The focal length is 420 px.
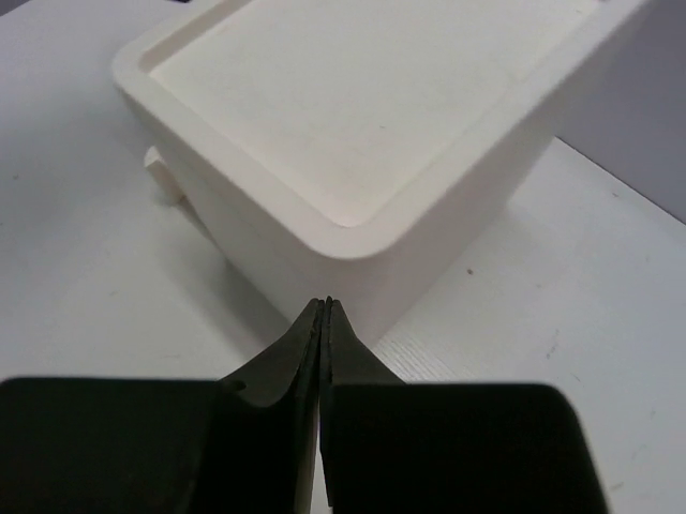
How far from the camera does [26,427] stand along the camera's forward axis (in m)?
0.03

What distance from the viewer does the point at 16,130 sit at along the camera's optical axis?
510mm

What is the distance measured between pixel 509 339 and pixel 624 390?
0.12 metres

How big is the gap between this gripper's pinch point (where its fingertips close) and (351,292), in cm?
5.5

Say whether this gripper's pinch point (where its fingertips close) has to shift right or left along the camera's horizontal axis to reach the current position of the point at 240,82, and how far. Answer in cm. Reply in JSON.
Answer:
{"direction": "left", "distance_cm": 5.0}

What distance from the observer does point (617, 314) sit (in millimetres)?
433

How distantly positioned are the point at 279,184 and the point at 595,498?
0.544 feet

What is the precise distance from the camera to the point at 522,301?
1.435 feet

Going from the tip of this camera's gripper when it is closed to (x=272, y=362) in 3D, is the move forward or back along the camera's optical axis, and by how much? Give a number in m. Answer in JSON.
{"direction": "back", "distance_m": 0.059}

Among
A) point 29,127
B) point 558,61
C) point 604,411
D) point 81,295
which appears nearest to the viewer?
point 558,61

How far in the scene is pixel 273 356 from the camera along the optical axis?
9.6 cm

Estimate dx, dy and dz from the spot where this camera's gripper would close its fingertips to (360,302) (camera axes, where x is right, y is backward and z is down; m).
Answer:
(0.015, -0.071, 0.004)

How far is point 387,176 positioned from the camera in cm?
20.8

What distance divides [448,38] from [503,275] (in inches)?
10.73

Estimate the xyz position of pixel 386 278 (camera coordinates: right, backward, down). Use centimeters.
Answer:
(2.1, -20.6, 0.8)

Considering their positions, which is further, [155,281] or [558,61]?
[155,281]

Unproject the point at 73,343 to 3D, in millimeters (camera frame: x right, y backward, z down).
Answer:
(-269, -415, 80)

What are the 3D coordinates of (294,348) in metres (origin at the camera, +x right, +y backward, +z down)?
(-0.012, -0.100, 0.020)

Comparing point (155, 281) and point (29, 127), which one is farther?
point (29, 127)

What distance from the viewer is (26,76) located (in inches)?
21.32

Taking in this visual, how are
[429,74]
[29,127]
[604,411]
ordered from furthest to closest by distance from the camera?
1. [29,127]
2. [604,411]
3. [429,74]

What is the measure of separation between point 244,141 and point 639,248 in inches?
17.89

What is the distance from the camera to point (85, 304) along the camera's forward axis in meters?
0.43

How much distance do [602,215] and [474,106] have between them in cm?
34.0

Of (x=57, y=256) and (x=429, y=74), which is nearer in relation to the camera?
(x=429, y=74)

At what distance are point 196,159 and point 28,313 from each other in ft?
1.17

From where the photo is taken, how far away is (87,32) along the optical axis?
1.875 feet
